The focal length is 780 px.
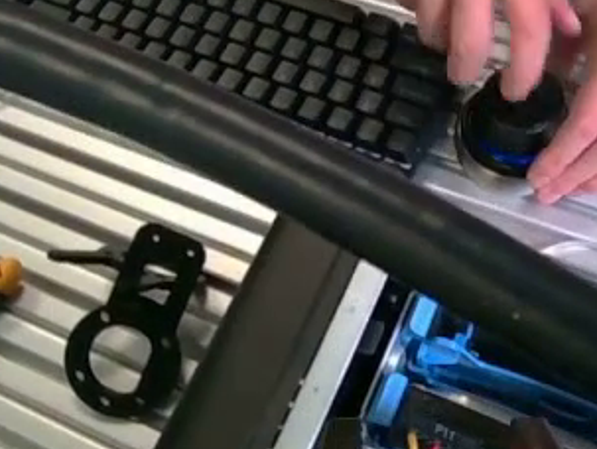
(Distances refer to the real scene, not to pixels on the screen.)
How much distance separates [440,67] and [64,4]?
0.26m

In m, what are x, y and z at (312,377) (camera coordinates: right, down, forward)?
(0.005, 0.049, 0.258)

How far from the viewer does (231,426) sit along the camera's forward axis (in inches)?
10.02

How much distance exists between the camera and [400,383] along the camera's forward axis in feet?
0.85

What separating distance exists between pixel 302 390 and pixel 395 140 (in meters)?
0.22

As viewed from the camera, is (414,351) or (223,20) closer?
(414,351)

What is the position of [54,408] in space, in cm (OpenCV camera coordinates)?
(-13.4, 10.1, 45.6)

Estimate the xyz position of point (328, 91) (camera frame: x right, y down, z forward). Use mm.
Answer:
(19, -83, 476)

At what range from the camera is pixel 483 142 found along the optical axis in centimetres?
44.8

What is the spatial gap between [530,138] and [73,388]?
28.7cm

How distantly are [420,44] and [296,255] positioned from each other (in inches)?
10.05

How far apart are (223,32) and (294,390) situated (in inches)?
12.33

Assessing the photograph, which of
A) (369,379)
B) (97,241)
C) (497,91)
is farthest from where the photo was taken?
(97,241)

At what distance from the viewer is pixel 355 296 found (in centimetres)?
26.6

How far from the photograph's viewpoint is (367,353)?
10.55 inches

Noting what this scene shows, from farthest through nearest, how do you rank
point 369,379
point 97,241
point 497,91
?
point 97,241 → point 497,91 → point 369,379

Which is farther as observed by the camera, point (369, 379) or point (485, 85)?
point (485, 85)

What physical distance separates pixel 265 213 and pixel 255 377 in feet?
0.76

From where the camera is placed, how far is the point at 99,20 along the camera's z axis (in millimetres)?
531

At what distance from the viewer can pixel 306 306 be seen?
26.6 cm

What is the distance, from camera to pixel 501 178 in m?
0.45

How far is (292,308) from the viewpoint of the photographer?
267 millimetres
